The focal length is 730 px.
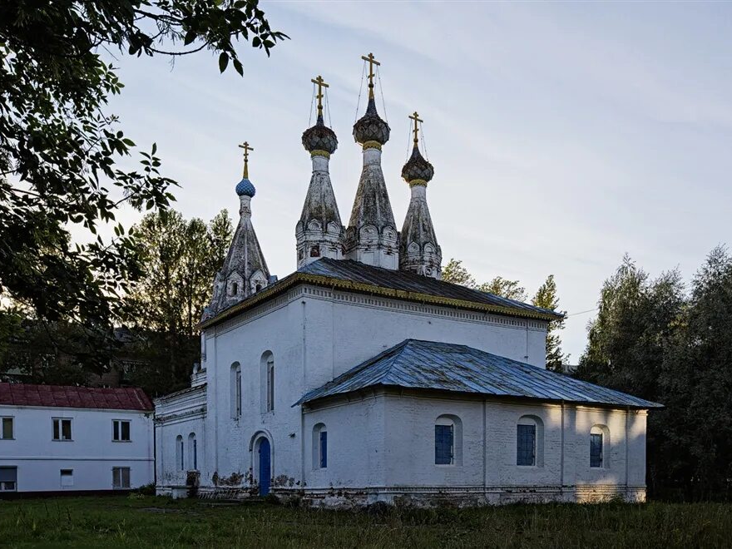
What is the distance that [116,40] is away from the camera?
19.4ft

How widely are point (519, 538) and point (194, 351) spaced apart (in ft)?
106

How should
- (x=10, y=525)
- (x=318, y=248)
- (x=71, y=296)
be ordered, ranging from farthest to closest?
(x=318, y=248) → (x=10, y=525) → (x=71, y=296)

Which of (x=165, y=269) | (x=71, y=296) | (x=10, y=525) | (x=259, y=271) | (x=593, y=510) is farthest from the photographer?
(x=165, y=269)

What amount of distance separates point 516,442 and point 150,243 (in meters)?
26.5

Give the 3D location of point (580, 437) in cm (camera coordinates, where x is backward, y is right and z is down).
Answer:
(-1998, 590, 450)

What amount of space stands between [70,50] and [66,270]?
2.11m

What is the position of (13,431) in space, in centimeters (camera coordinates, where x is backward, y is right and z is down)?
(-3303, -1604, 714)

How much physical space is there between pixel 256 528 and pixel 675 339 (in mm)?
19968

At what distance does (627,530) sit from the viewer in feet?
35.4

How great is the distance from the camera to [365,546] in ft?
29.6

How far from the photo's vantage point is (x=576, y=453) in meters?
19.8

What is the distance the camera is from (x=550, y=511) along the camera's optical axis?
15492mm

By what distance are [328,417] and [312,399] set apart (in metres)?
0.63

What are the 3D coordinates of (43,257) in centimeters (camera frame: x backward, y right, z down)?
(-725, -322, -17)

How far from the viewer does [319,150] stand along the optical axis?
27.6m

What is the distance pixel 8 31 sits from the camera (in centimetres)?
624

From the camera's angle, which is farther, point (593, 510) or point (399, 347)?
point (399, 347)

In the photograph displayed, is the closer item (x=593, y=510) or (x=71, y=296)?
(x=71, y=296)

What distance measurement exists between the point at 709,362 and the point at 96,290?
79.2 ft

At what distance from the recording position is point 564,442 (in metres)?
19.6

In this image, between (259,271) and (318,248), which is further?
(259,271)

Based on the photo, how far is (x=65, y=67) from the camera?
22.6 feet
